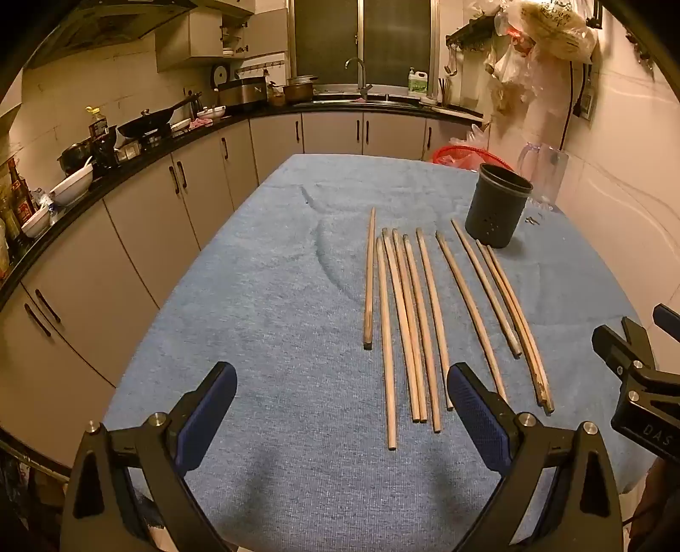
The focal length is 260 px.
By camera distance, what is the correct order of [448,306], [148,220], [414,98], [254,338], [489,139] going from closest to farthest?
[254,338], [448,306], [148,220], [489,139], [414,98]

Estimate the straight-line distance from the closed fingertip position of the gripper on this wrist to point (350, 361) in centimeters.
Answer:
6.9

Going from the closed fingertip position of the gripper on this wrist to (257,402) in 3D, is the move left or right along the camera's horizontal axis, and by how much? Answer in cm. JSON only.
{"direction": "left", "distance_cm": 5.9}

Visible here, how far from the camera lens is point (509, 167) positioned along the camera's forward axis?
747 mm

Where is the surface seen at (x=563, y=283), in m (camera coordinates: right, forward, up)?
(0.315, 0.265, 0.012)

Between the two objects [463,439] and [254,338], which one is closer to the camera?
[463,439]

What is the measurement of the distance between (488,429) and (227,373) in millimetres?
101

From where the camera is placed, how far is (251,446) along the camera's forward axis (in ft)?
0.475

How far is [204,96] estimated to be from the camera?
4.362 feet

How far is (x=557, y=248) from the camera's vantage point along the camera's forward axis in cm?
32.7

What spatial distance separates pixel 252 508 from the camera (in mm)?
114

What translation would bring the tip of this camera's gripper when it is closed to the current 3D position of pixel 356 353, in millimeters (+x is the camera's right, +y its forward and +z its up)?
(14, 72, -14)

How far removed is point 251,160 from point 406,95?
4.087 feet

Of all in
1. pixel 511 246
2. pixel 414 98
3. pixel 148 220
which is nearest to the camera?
pixel 511 246

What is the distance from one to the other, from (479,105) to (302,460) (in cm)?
177.4

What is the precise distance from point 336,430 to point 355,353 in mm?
64

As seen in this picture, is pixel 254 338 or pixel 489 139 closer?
pixel 254 338

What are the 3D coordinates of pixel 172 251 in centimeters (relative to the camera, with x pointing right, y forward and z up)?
(-71.1, 93.7, 17.1)

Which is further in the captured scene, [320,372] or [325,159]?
[325,159]

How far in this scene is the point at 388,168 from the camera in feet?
1.682

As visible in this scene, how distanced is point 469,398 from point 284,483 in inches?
4.87

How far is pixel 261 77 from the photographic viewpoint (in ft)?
3.807

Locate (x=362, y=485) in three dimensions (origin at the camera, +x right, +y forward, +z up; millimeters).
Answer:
(14, 129, -121)

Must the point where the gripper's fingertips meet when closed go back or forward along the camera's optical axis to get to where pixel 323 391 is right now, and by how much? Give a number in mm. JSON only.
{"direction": "forward", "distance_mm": 48}

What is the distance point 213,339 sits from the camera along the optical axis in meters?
0.206

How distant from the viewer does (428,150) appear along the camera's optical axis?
1316 mm

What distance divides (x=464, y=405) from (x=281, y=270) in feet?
0.739
